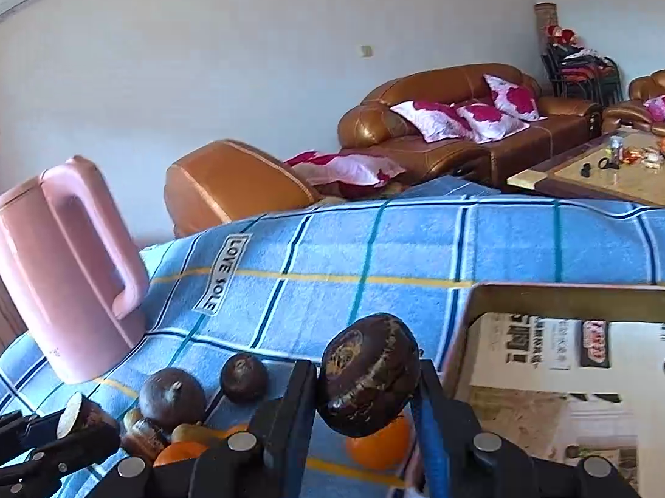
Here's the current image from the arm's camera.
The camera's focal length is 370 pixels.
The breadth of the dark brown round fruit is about 0.037 metres.
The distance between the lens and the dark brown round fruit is 0.098 metres.
